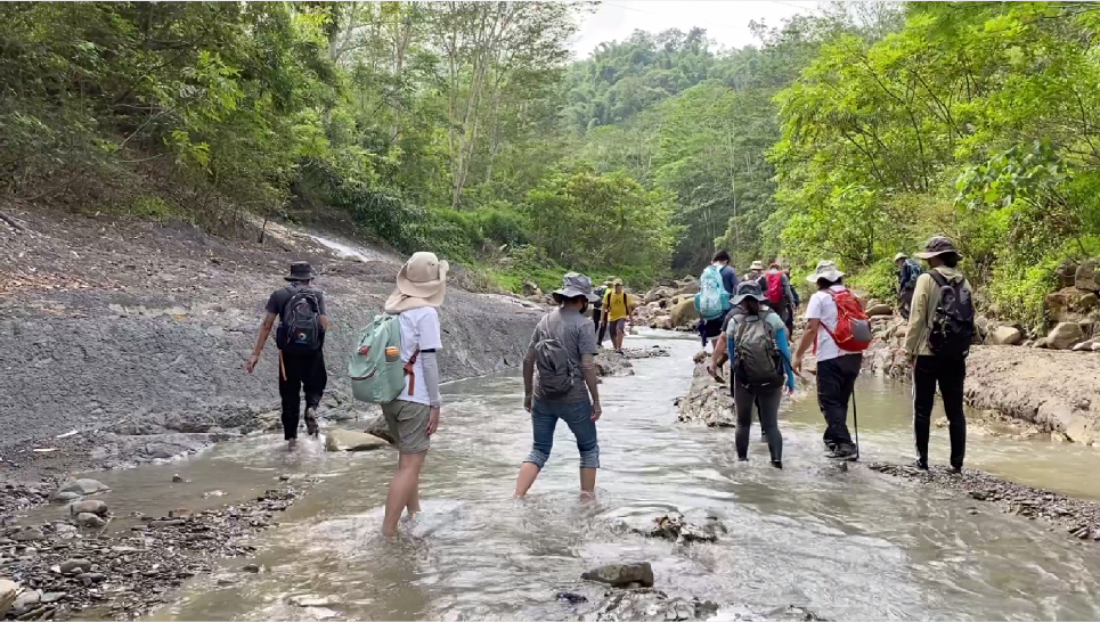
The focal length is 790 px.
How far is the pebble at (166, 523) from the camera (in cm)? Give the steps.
Edge pixels: (149, 524), (184, 521)
True size ≈ 22.0 cm
Size in the image = sqrt((184 - 149)^2 + (524 - 521)^2) = 35 px
Depth = focal length * true size / size in the image = 790 * 22.0 / 35 = 496.6 cm
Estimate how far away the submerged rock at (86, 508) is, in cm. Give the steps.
Edge pixels: (69, 507), (108, 508)
True size ≈ 24.0 cm
Size in the image = sqrt((108 - 69)^2 + (508 - 507)^2) = 39 px
Depth = focal length * true size / size in the image = 790 * 24.0 / 39 = 486.2 cm
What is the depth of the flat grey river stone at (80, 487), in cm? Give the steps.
Edge pixels: (58, 489), (109, 489)
True size ≈ 36.2 cm
Size in the image = 109 - 58 = 51 px
Depth = focal length * true size / size in the image = 790 * 36.2 / 51 = 560.7 cm
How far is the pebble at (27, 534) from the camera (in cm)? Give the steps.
Edge pixels: (11, 536), (43, 533)
True size ≈ 18.2 cm
Size in the image = sqrt((43 - 11)^2 + (536 - 533)^2) = 32 px
Depth = focal length * true size / size in the image = 790 * 18.2 / 32 = 449.3 cm
